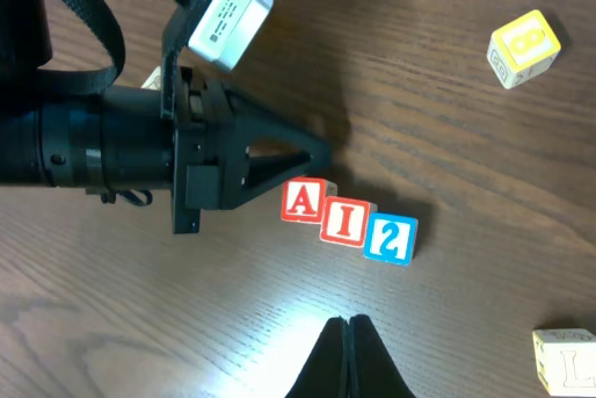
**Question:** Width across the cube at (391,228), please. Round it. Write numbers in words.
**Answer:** three centimetres

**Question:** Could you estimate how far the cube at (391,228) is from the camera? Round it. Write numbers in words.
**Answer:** twenty-four centimetres

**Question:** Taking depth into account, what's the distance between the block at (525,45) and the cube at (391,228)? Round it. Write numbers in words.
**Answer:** fourteen centimetres

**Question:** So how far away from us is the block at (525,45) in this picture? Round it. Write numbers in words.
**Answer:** twenty-two centimetres

